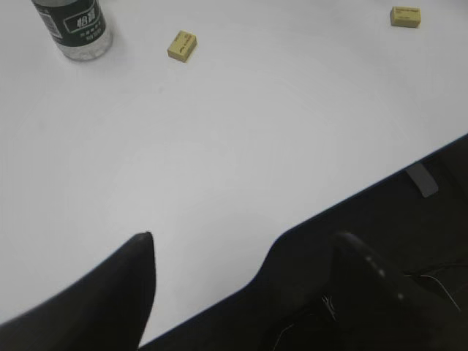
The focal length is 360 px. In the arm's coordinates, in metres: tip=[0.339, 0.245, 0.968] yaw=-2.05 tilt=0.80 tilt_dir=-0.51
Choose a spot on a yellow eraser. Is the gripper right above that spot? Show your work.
Yellow eraser: pixel (184, 43)
Where the gripper would land: (229, 304)
Offset right in the image: about -0.054 m
Offset up in the image: about 0.272 m
Image right, in the arm's axes = (cos(yaw), sin(yaw)) = (cos(-2.05), sin(-2.05)) = (-0.461, -0.887)
Image up, in the arm's axes = (-sin(yaw), cos(yaw)) = (0.887, -0.461)
Move = offset right * image right + offset up * image up = -0.054 * (-0.461, -0.887) + 0.272 * (0.887, -0.461) = (0.266, -0.077) m
Goal = tip + move = (0.339, 0.245) + (0.266, -0.077) = (0.605, 0.168) m
Distance to move = sqrt(0.266^2 + (-0.077)^2) = 0.277 m
Lined up (within 0.02 m)? 0.277 >= 0.02, so no
